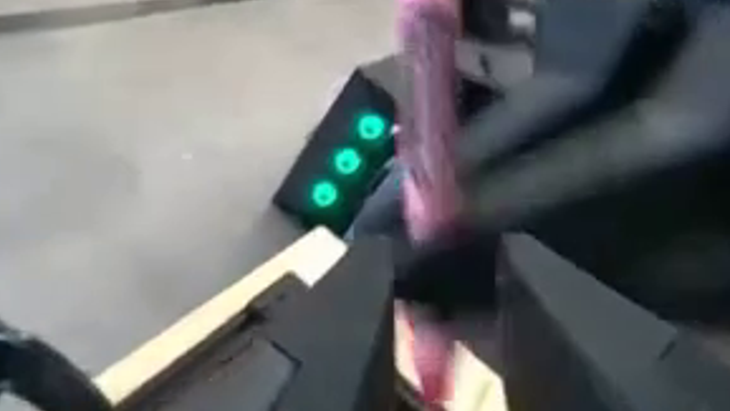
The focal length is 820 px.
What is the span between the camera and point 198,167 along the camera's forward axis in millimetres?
2250

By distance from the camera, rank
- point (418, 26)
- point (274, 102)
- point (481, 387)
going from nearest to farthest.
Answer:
point (418, 26)
point (481, 387)
point (274, 102)

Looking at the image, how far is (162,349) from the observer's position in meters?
0.508

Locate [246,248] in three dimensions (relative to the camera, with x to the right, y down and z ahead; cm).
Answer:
(-29.7, 10.4, 208.4)

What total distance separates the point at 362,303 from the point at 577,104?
0.263ft

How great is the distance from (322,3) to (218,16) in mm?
821

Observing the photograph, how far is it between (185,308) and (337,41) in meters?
1.963

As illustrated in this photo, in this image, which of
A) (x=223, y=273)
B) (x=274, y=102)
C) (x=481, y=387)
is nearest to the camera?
(x=481, y=387)

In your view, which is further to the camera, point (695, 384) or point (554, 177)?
point (554, 177)

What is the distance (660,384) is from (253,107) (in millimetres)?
2651

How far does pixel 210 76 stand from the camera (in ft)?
8.795

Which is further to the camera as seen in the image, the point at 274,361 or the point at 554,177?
the point at 554,177

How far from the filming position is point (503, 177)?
0.130 metres

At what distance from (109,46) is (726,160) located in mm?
2556

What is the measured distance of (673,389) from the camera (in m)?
0.066

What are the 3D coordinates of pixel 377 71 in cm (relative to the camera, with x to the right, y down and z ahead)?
(3.3, -34.4, 207.5)

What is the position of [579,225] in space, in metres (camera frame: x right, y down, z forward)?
(0.032, 0.003, 0.124)

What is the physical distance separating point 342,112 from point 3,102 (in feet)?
2.758

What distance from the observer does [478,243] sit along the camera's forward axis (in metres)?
0.119

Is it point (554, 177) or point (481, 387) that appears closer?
point (554, 177)

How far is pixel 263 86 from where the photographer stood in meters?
2.812

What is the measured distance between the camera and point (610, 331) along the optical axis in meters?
0.077

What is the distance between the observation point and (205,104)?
99.47 inches
